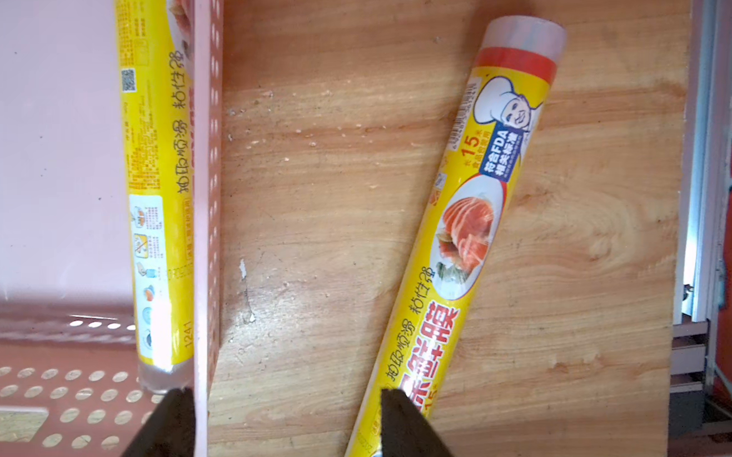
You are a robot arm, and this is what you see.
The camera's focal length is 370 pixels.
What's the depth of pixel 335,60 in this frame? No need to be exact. 224 millimeters from the camera.
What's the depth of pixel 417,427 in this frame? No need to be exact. 84 millimeters from the camera.
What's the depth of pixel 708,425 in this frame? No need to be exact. 376 millimeters from the camera.
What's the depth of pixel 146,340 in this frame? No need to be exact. 177 millimeters from the camera.
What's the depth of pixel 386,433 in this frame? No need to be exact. 96 millimeters from the camera.
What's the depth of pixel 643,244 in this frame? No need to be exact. 294 millimeters from the camera.
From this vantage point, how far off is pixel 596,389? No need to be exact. About 314 millimeters from the camera.
